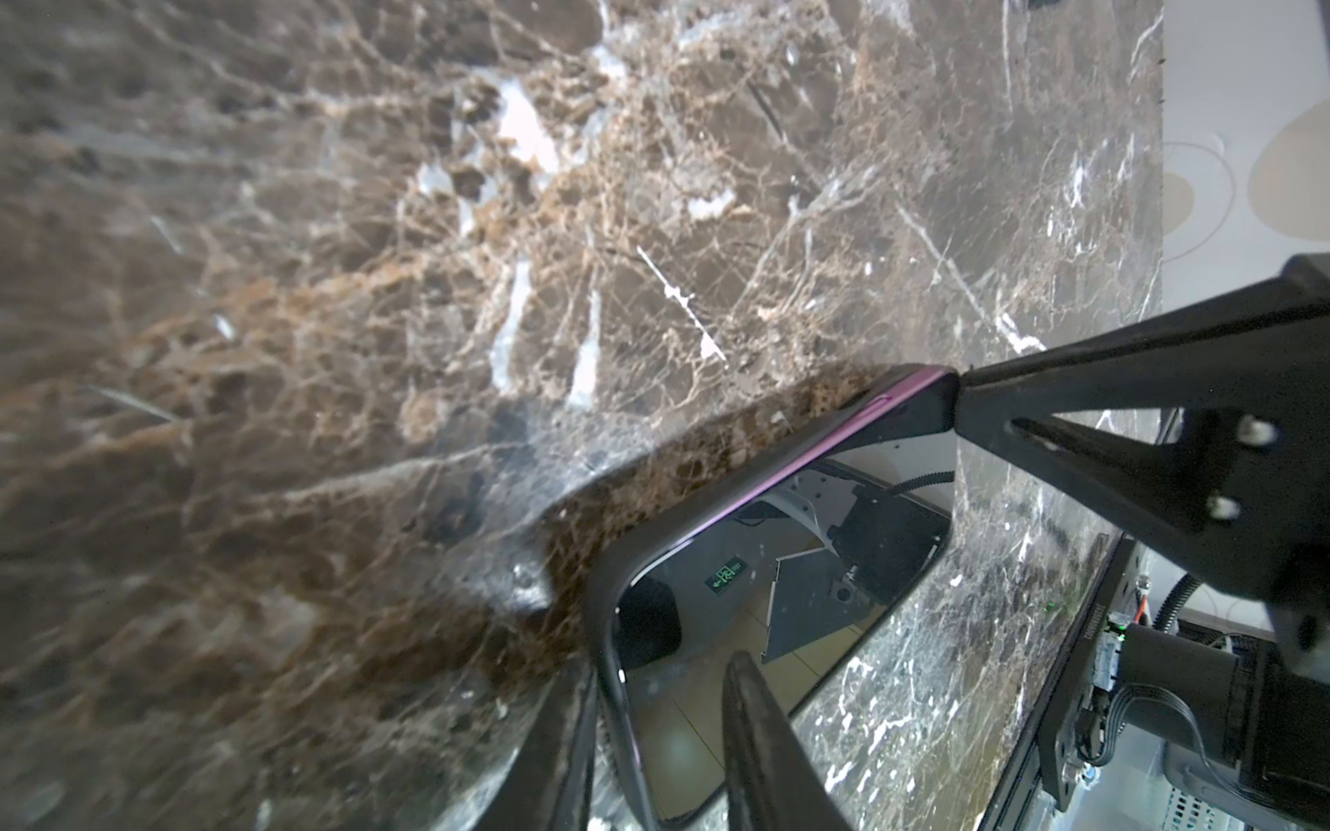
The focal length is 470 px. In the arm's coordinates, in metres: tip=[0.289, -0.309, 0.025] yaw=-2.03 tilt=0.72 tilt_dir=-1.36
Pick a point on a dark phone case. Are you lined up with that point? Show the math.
Dark phone case: at (842, 431)
Going straight down, the gripper lands at: (652, 682)
Gap right in the image ≈ 0.060 m
Gap up in the image ≈ 0.046 m
Image right, in the arm's axes = (cos(yaw), sin(yaw)) = (cos(-2.03), sin(-2.03)) = (-0.443, -0.896)
Image up, in the arm's axes = (-sin(yaw), cos(yaw)) = (0.896, -0.443)
Move = gap right × image right + gap up × image up = 0.060 × (-0.443, -0.896) + 0.046 × (0.896, -0.443) = (0.015, -0.074) m
New position = tip + move = (0.289, -0.309) + (0.015, -0.074) = (0.304, -0.383) m
Length of the move = √(0.015² + (-0.074)²) = 0.076 m
Lined up (within 0.02 m)? 0.076 ≥ 0.02, so no
